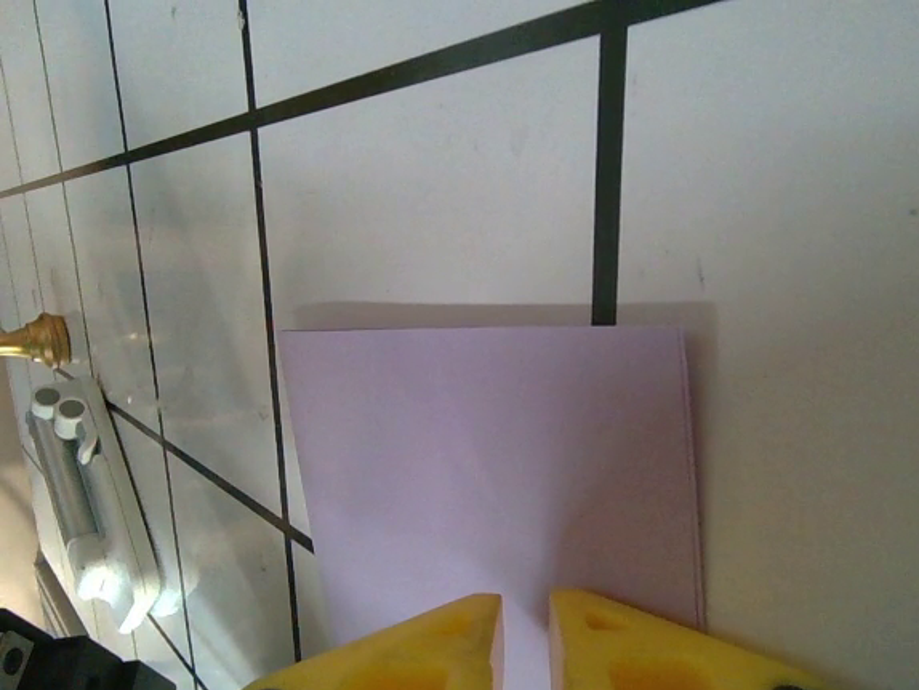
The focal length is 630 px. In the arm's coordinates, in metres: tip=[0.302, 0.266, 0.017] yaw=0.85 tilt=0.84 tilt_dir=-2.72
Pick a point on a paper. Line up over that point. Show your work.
Paper: pixel (514, 463)
Going straight down, the gripper lands at: (548, 612)
Offset right in the image ≈ -0.005 m
Offset up in the image ≈ 0.022 m
Image right, in the arm's axes = (cos(yaw), sin(yaw)) = (cos(0.85), sin(0.85)) = (0.660, 0.751)
Image up, in the arm's axes = (-sin(yaw), cos(yaw)) = (-0.751, 0.660)
Move = offset right × image right + offset up × image up = -0.005 × (0.660, 0.751) + 0.022 × (-0.751, 0.660) = (-0.020, 0.011) m
Goal = tip + move = (0.302, 0.266) + (-0.020, 0.011) = (0.282, 0.277) m
Distance to move = √((-0.020)² + 0.011²) = 0.023 m
Lined up already (within 0.02 m)? 0.023 ≥ 0.02, so no
